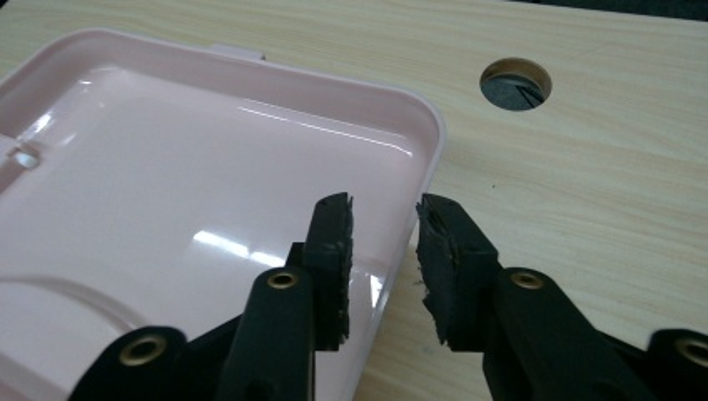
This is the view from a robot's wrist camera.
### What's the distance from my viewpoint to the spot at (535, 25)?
About 279 mm

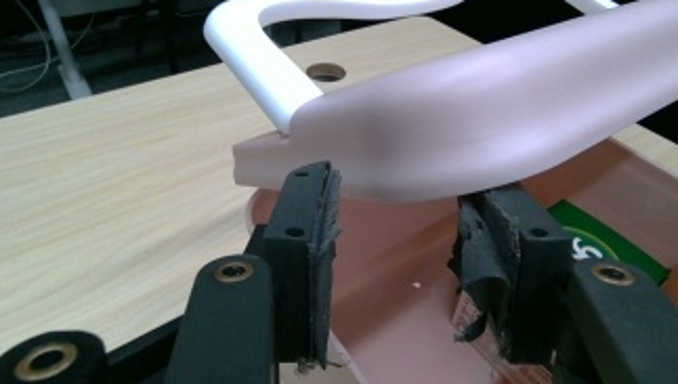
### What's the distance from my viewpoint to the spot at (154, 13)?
About 1771 mm

